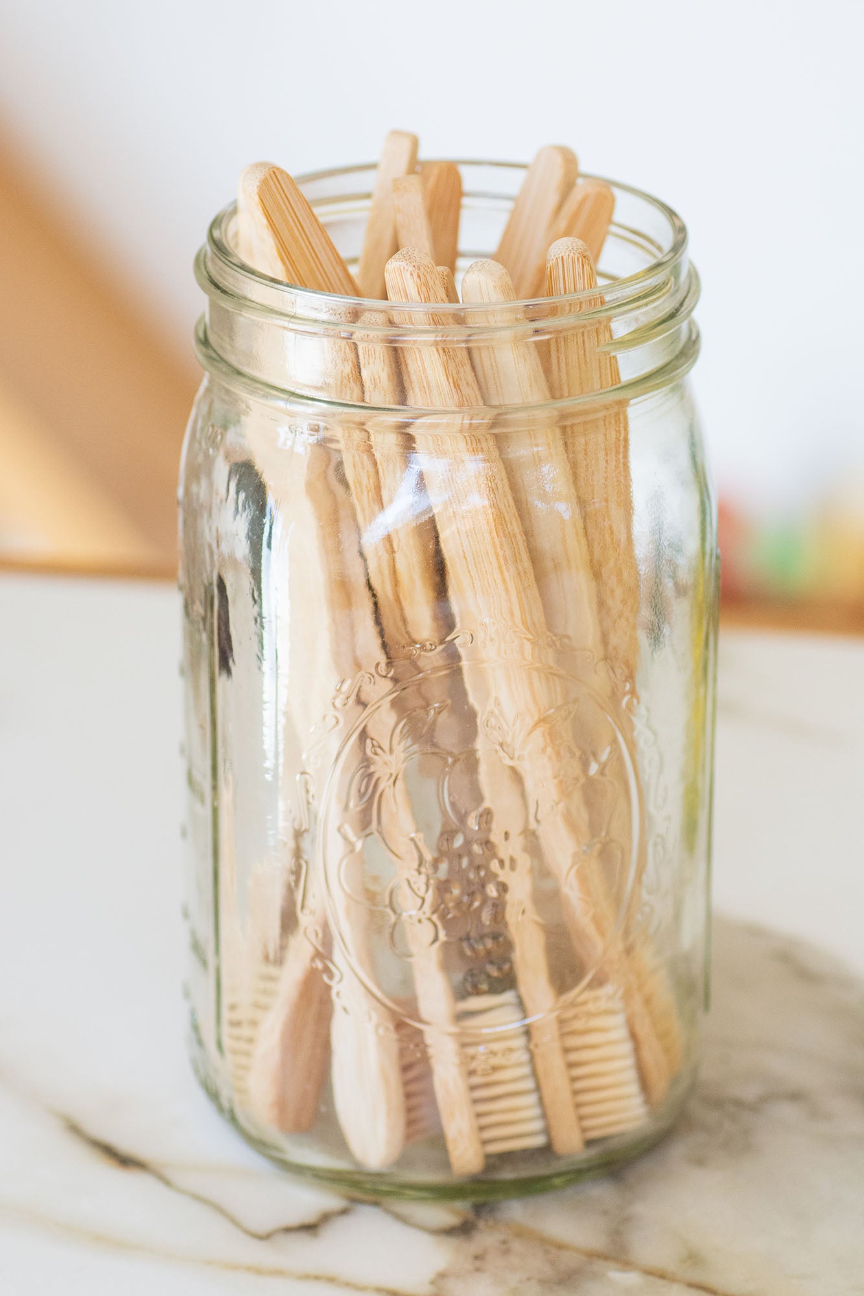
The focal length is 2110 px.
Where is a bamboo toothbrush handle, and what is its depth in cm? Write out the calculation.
Location: (503, 605)
Endpoints: (400, 255), (653, 1091)
Size in pixels = √((653 − 400)² + (1091 − 255)²) = 873 px
True size ≈ 14.5 cm
Distance from the camera = focal length × true size ÷ size in pixels = 2110 × 14.5 ÷ 873 = 35.0 cm
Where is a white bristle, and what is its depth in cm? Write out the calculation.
Location: (501, 1073)
Endpoints: (485, 994), (515, 1151)
Size in pixels = √((515 − 485)² + (1151 − 994)²) = 160 px
True size ≈ 2.8 cm
Distance from the camera = focal length × true size ÷ size in pixels = 2110 × 2.8 ÷ 160 = 36.9 cm
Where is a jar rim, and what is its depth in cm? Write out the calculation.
Location: (313, 315)
Endpoints: (212, 299), (698, 288)
Size in pixels = √((698 − 212)² + (299 − 288)²) = 486 px
True size ≈ 8.2 cm
Distance from the camera = focal length × true size ÷ size in pixels = 2110 × 8.2 ÷ 486 = 35.6 cm
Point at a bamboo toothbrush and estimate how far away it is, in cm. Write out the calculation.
Location: (408, 833)
Endpoints: (283, 172), (454, 1168)
Size in pixels = √((454 − 283)² + (1168 − 172)²) = 1011 px
True size ≈ 17.8 cm
Distance from the camera = focal length × true size ÷ size in pixels = 2110 × 17.8 ÷ 1011 = 37.1 cm
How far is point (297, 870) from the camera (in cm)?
37.7
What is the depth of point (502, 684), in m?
0.359
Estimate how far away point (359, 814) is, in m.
0.369
